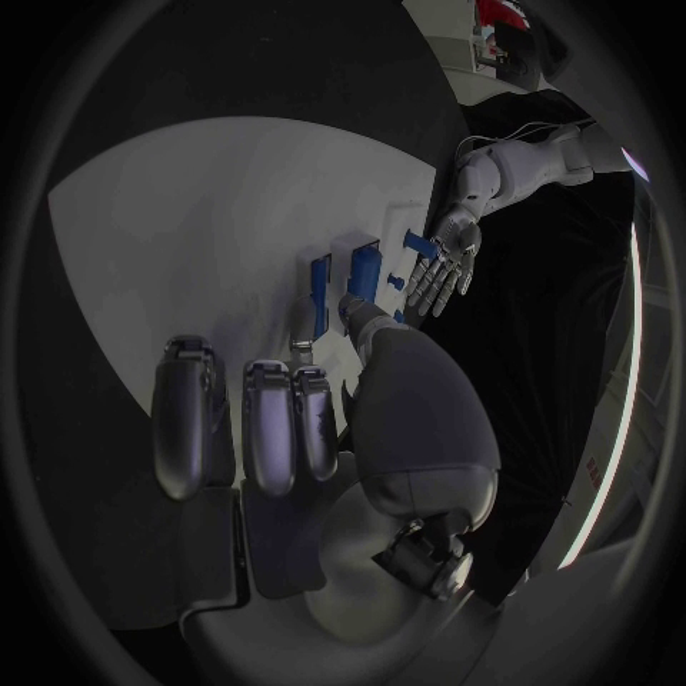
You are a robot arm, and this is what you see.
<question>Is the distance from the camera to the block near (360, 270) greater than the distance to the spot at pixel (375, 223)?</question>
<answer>No</answer>
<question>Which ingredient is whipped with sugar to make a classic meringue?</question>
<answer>Egg whites</answer>
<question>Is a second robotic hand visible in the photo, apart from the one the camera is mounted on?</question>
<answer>Yes, another robotic hand can be seen toward the upper right.</answer>
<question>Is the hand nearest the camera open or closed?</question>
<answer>The nearest hand looks partly open, with its fingers and thumb apart.</answer>
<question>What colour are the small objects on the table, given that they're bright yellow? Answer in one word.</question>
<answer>Blue</answer>
